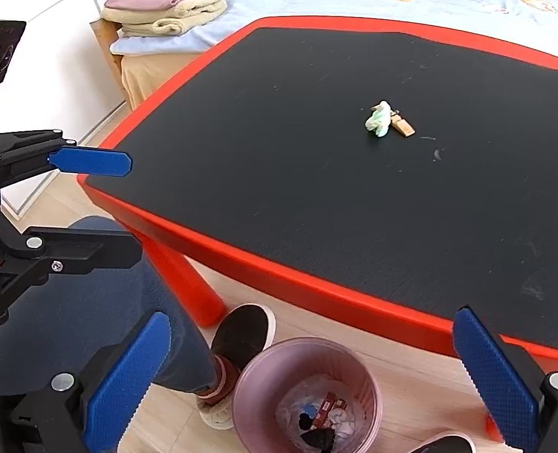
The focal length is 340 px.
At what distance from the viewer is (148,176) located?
1.189 ft

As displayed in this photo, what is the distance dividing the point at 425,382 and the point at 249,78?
2.061 ft

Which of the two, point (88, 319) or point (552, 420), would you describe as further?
point (88, 319)

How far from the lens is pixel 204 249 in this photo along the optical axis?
0.294 m

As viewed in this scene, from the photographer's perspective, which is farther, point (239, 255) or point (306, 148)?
point (306, 148)

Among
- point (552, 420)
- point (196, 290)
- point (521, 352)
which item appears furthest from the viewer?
point (196, 290)

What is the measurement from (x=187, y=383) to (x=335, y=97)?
415 mm

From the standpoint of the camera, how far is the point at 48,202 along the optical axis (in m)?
1.230

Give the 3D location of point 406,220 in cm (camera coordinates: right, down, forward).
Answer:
(10.2, -0.5, 25.8)

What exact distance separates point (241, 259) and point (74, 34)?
5.129 feet

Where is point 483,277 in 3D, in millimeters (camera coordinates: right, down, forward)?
(146, 38, 213)

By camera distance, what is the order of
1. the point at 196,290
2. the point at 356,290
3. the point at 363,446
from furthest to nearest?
the point at 196,290 > the point at 363,446 > the point at 356,290

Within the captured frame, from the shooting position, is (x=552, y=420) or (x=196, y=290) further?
(x=196, y=290)

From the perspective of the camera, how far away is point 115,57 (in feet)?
3.284

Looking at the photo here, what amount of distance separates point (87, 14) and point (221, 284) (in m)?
1.403

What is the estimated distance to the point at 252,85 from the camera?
441 mm

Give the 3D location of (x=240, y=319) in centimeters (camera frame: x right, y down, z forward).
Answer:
(-8.5, 20.1, 71.4)

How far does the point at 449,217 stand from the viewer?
0.250 m

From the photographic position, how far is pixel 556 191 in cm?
23.7

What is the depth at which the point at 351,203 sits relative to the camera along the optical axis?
28.0 cm

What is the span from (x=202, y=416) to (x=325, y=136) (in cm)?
56.2

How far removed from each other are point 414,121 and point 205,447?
68.8 cm

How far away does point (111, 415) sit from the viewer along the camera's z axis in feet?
0.231
